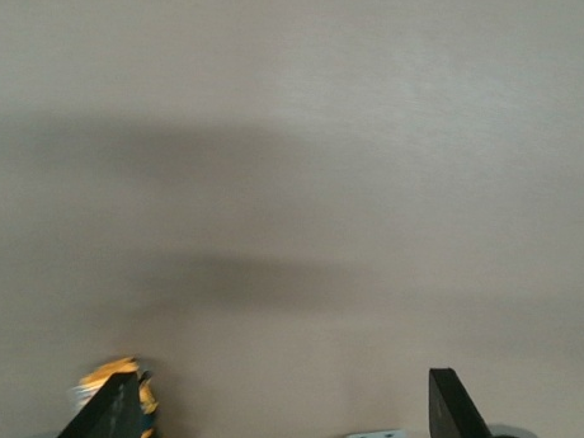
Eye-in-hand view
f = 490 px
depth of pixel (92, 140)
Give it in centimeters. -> 28.4 centimeters
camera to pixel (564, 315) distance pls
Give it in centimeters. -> 29.8 centimeters
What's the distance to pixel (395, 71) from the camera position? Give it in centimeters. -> 27.2 centimeters
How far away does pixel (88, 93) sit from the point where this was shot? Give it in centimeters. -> 27.9 centimeters
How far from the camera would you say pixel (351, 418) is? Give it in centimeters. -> 31.5 centimeters
